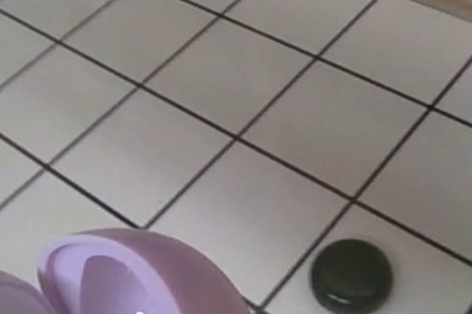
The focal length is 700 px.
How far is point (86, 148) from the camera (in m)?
0.522
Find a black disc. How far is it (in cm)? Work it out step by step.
Position in the image: (350, 275)
Opposite edges: (309, 277), (393, 277)
Apparent size = 393 − 309 = 84 px
Physical size ≈ 4.8 cm
Distance from the camera = focal length × physical size / apparent size = 700 × 4.8 / 84 = 40.0 cm
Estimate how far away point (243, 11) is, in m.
0.597
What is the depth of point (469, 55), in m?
0.530
